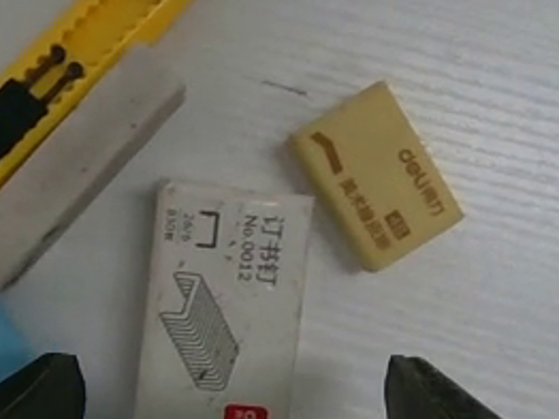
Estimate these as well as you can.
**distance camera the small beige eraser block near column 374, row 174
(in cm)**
It's 16.8 centimeters away.

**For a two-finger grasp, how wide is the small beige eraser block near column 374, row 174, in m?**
My estimate is 0.023 meters.

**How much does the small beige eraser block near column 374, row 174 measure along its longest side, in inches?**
1.3 inches.

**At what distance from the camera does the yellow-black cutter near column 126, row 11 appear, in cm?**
It's roughly 16.7 centimeters from the lens.

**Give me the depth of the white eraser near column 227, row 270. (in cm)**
The depth is 16.6 centimeters.

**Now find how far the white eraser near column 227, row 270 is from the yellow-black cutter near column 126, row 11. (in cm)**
5.6 centimeters or so.

